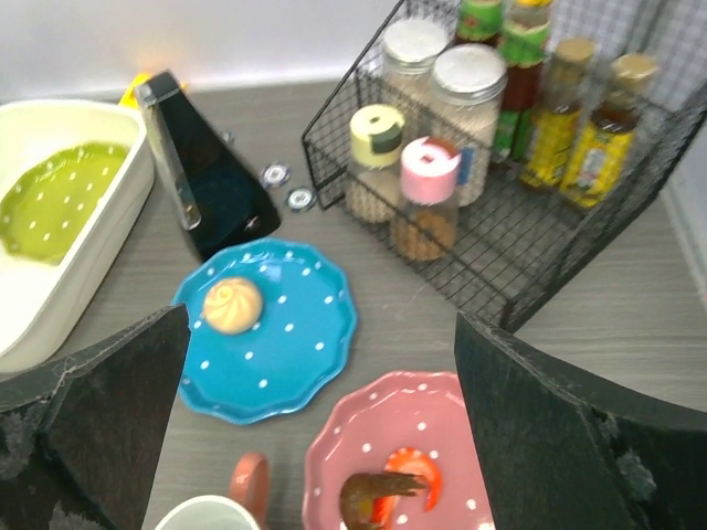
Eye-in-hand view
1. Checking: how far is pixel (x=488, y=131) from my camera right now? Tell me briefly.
Pixel (x=488, y=131) appears at a camera distance of 41.8 cm.
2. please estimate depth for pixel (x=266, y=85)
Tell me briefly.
From where the picture was taken, pixel (x=266, y=85) is about 70.5 cm away.
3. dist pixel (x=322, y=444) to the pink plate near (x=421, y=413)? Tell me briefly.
Between pixel (x=322, y=444) and the pink plate near (x=421, y=413), the distance is 9.0 cm.
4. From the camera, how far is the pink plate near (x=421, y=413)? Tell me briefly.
The pink plate near (x=421, y=413) is at a depth of 41.7 cm.
